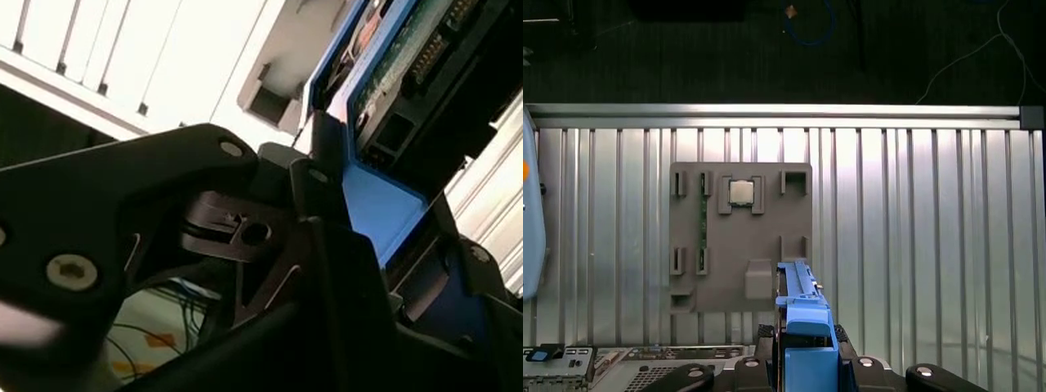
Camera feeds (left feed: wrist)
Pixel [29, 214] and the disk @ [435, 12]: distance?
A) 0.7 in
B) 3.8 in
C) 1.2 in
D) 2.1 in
B) 3.8 in
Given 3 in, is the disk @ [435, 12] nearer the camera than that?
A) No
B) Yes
A) No
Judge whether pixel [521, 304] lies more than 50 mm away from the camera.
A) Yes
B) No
A) Yes
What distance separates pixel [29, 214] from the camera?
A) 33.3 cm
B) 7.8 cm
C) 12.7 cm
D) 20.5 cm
B) 7.8 cm
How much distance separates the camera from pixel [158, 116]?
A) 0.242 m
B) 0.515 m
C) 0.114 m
B) 0.515 m
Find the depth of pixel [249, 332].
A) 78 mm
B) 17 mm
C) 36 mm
A) 78 mm
